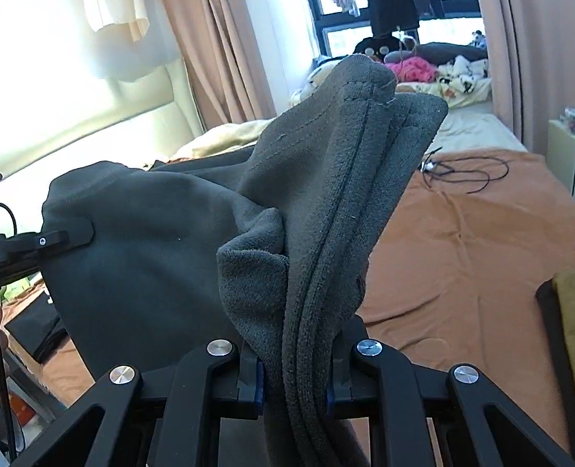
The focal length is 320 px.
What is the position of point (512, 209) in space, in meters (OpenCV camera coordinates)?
(0.547, -0.047, 0.685)

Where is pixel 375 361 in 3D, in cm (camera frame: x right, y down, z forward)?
(2.2, 3.3, 7.8)

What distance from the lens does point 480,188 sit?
0.815m

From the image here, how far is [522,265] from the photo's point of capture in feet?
1.818

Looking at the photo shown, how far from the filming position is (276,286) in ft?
0.301

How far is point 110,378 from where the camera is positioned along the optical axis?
7.1 cm

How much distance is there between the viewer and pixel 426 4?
5.321 feet

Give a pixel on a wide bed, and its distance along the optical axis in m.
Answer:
(478,248), 0.642 m

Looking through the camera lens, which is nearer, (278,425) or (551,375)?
(278,425)

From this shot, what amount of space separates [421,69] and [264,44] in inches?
35.77

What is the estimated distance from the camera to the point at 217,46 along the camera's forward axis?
1.670 meters

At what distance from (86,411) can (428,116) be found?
0.119m

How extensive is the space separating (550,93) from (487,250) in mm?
1317

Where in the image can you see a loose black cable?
(463, 168)

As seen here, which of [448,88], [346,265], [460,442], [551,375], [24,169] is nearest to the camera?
[460,442]

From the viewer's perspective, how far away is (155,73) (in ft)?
5.748

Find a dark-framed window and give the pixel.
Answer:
(362, 40)

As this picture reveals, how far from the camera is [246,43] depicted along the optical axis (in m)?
1.663

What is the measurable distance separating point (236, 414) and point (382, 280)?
599 millimetres

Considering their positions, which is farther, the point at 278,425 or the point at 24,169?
the point at 24,169
